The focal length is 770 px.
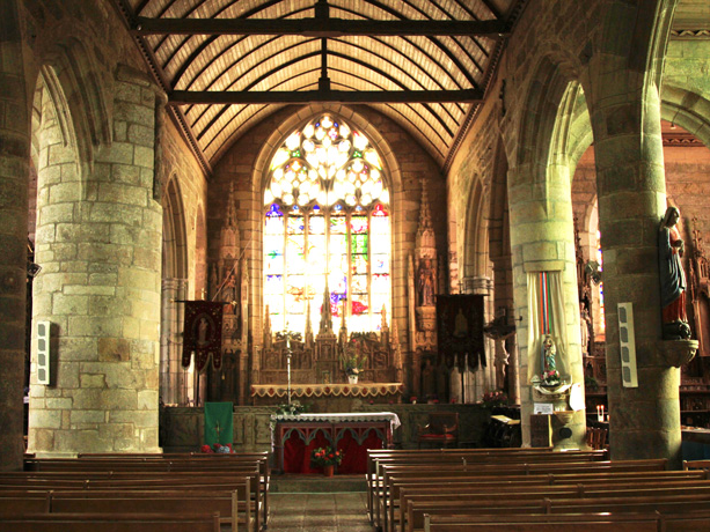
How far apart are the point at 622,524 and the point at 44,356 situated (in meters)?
8.19

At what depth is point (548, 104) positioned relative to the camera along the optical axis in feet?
35.4

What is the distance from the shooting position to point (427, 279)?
18140mm

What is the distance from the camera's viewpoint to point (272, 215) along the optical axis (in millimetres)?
19375

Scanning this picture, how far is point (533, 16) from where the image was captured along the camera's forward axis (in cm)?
1056

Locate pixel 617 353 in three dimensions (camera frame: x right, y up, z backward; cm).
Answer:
(250, -83, -741)

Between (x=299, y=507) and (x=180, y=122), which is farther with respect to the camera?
(x=180, y=122)

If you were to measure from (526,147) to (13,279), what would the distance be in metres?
7.27

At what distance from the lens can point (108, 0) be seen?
33.9 ft

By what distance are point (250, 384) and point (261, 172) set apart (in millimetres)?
5184

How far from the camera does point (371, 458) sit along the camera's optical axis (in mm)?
7746

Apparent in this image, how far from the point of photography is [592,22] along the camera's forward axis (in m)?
8.27

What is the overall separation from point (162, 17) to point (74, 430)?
6.25m

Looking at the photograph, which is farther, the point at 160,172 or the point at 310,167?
the point at 310,167

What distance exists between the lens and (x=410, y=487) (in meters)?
5.00

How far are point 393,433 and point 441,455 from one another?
460cm

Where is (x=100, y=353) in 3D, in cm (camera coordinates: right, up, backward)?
(-329, -113, -994)

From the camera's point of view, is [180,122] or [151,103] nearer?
[151,103]

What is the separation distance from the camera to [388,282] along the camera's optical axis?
19063mm

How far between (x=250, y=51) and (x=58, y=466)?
10897 mm

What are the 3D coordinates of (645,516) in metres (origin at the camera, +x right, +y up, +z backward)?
(1.31, -1.13, -3.52)

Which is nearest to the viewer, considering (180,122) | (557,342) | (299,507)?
(299,507)

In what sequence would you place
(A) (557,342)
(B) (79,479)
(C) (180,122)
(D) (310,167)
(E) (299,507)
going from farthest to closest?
(D) (310,167)
(C) (180,122)
(A) (557,342)
(E) (299,507)
(B) (79,479)
